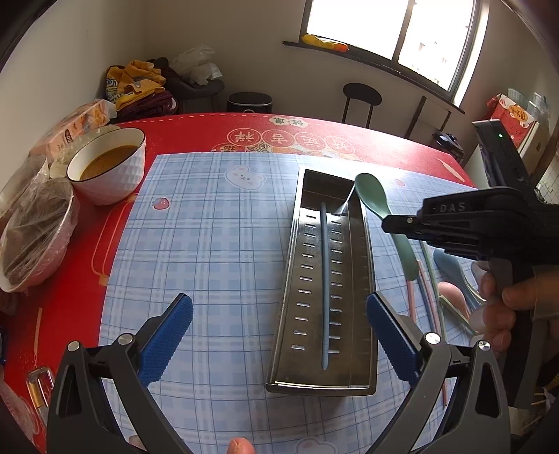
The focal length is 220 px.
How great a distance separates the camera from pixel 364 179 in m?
0.250

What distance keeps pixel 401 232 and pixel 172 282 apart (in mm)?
243

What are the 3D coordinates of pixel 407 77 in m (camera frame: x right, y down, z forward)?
(0.877, -1.048, 0.964)

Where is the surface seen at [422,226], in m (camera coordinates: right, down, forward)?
(0.125, -0.005, 0.156)

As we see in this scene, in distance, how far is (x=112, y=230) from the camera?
239 millimetres

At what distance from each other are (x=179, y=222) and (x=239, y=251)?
3.69 inches

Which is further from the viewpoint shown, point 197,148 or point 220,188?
point 197,148

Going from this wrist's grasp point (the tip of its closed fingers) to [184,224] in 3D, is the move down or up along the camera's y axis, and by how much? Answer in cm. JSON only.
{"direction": "up", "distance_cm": 4.6}

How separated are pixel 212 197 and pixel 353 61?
1.237 metres

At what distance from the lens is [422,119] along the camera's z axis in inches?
47.26

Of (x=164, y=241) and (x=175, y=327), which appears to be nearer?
(x=175, y=327)

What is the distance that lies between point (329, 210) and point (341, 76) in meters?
1.144

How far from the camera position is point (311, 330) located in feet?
0.668

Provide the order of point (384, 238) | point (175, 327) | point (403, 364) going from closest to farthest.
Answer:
point (403, 364)
point (175, 327)
point (384, 238)

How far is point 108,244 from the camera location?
0.737ft

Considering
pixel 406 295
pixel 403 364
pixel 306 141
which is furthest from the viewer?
pixel 306 141

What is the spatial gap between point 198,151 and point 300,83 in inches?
38.71

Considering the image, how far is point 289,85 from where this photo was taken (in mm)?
1012

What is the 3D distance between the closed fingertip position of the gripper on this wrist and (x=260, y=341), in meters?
0.096

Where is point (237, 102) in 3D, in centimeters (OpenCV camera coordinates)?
(-19.7, -64.1, 90.9)

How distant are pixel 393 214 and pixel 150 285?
37.8cm

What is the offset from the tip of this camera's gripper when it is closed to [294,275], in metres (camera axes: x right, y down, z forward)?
(0.019, 0.014, 0.111)

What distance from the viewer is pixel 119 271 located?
0.207 metres

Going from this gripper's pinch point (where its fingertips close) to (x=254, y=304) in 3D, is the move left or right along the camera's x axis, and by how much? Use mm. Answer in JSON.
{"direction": "left", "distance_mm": 24}

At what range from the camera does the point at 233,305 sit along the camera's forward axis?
8.30 inches

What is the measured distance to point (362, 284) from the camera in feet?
0.734

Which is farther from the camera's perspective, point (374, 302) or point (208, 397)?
point (208, 397)
